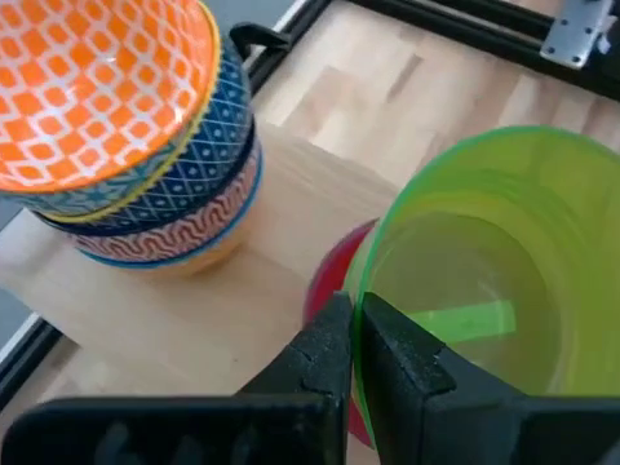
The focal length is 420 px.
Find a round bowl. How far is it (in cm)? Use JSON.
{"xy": [167, 244], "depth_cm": 19.4}
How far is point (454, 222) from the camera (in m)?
0.156
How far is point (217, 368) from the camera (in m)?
0.245
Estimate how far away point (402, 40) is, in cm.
54.2
